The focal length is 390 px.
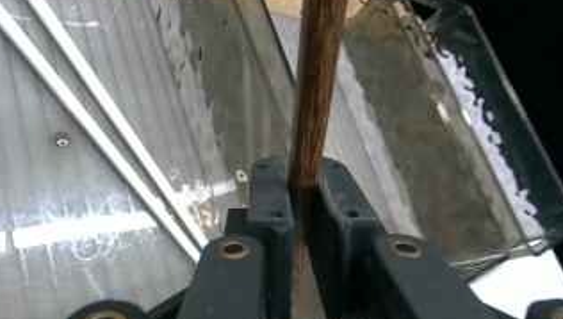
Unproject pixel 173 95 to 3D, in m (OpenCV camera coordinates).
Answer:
(-0.067, -0.040, 0.238)

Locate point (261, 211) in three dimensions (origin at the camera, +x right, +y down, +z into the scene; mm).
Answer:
(-4, 11, 82)

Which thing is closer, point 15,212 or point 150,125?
point 15,212

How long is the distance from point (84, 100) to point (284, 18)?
0.21m

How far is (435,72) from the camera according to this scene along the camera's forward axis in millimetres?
324

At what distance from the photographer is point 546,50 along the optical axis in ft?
2.45

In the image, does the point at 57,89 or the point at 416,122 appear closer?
the point at 57,89

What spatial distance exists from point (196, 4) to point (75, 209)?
130mm

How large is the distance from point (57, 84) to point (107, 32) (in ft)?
0.17

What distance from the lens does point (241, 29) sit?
0.20 m

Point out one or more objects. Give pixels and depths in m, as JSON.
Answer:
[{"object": "brown wooden chopstick", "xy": [323, 54], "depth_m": 0.075}]

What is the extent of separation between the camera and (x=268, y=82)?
0.19 meters

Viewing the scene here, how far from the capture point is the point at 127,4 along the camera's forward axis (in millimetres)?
245

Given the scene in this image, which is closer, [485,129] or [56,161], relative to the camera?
[56,161]

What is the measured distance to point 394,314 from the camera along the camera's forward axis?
0.06m

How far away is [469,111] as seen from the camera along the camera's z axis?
0.45 metres

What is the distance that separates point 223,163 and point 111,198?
2.44 inches

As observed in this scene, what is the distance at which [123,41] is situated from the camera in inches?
9.11
